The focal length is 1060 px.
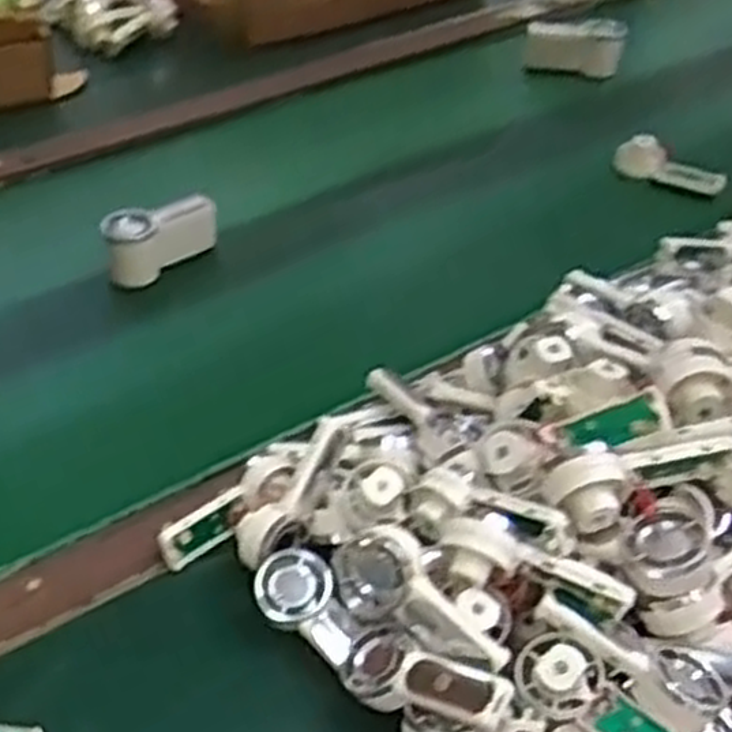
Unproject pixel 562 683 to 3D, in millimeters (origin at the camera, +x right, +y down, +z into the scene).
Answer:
(88, 144, 469)

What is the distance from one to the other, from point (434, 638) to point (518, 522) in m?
0.068

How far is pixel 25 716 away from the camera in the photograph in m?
0.496

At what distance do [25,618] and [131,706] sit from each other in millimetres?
77

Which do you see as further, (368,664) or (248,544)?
(248,544)

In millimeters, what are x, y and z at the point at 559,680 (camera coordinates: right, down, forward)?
(87, 143, 469)

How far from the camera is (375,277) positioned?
1.161 metres

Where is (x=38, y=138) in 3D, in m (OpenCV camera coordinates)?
(-0.322, -0.217, 1.067)

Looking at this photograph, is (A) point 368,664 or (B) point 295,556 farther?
(B) point 295,556

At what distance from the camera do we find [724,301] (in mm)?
599

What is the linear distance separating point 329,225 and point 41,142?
0.978 feet

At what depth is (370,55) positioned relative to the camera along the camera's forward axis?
1.219m

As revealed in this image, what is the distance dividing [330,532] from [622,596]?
0.172 m

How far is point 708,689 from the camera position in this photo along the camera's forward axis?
1.597ft

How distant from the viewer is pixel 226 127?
1.212 metres

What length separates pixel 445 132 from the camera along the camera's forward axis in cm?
110.8

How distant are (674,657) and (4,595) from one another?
0.347m

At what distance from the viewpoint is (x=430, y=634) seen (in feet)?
1.630

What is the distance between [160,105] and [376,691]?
2.677ft

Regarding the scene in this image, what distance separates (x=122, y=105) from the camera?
3.683 feet
